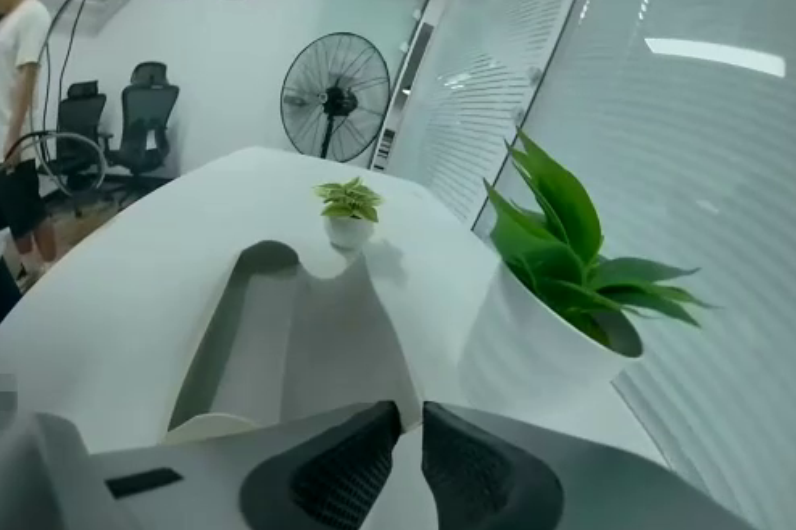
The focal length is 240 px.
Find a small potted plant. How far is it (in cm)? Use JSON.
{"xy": [350, 203], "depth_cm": 24.6}
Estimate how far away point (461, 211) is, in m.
0.60
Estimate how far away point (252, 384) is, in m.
0.12
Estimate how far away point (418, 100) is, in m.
1.08
